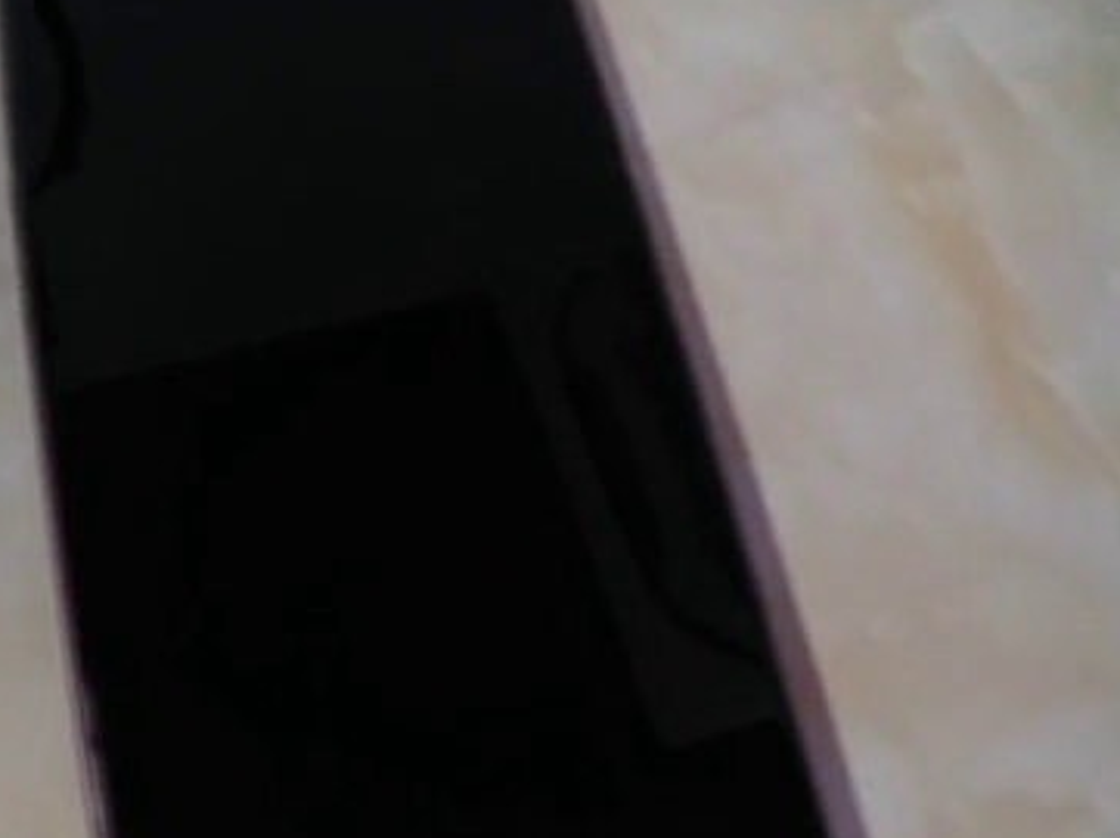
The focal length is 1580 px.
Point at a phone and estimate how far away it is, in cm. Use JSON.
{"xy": [457, 811], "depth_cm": 15.2}
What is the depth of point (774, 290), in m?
0.187
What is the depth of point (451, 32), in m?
0.187
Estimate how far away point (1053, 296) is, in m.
0.191
